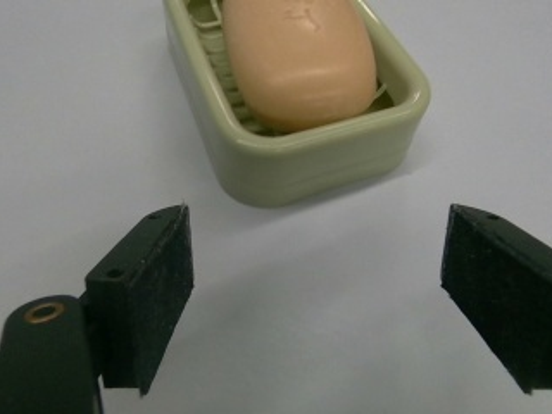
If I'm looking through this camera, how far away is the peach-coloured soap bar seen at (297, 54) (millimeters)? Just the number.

130

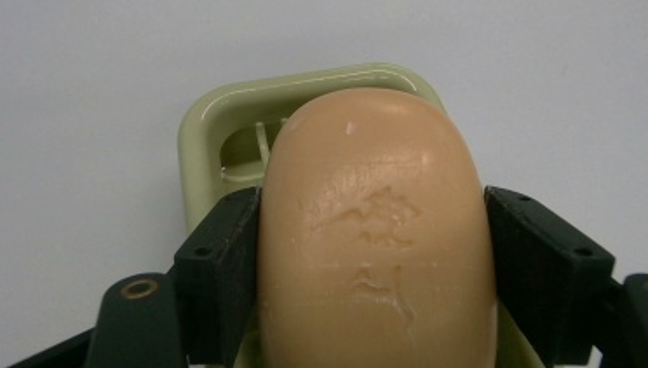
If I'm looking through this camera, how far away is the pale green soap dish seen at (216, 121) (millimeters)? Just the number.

117

